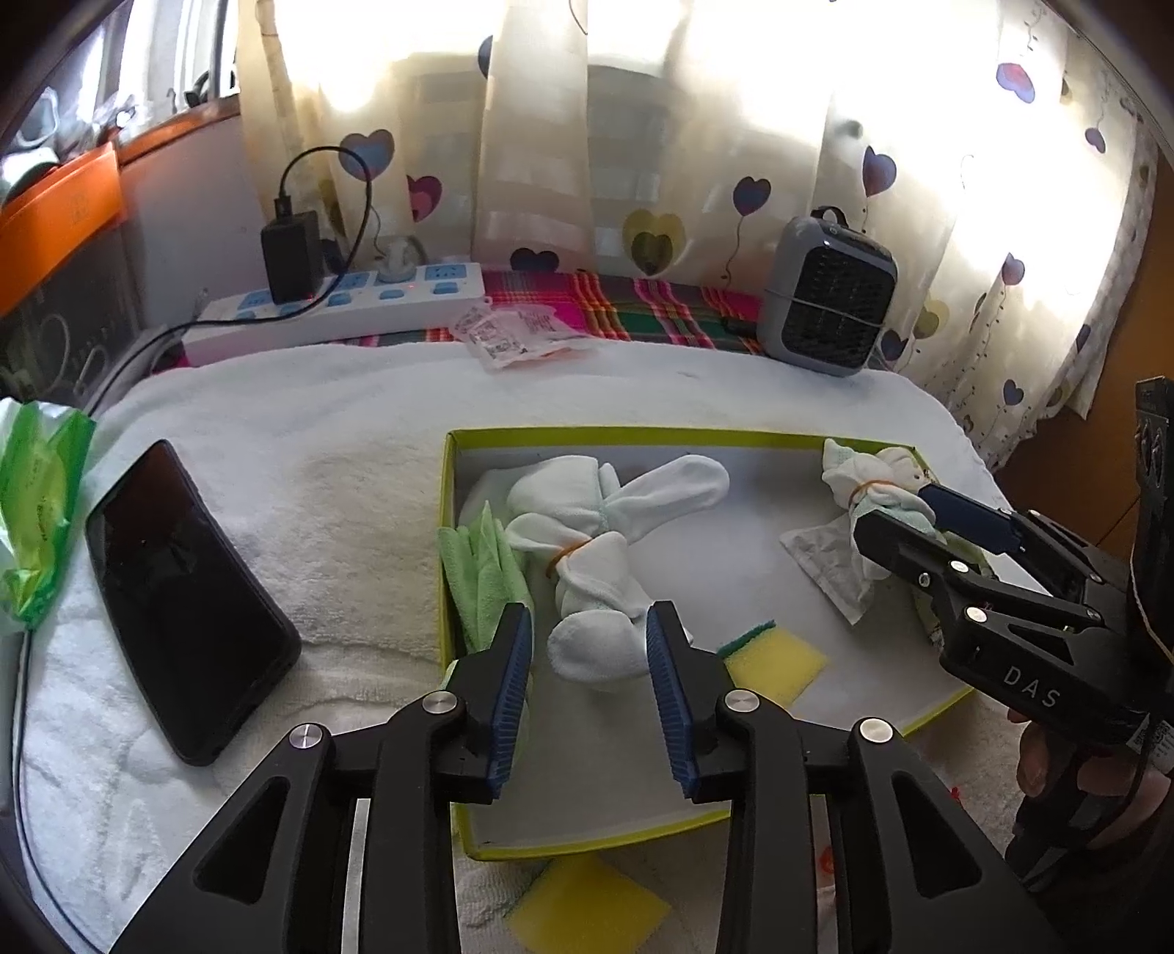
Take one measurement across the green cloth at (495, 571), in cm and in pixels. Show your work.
Actual size ≈ 2.4 cm
Edge pixels: (449, 586), (523, 563)
Size in pixels = √((523 − 449)² + (586 − 563)²) = 77 px
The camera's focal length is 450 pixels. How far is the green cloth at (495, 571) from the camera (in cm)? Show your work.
Distance = focal length × actual size ÷ size in pixels = 450 × 2.4 ÷ 77 = 14.0 cm
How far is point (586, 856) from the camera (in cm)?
9.4
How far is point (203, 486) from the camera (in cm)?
16.7
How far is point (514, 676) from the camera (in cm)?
8.9
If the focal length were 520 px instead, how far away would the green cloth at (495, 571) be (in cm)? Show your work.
Distance = focal length × actual size ÷ size in pixels = 520 × 2.4 ÷ 77 = 16.2 cm
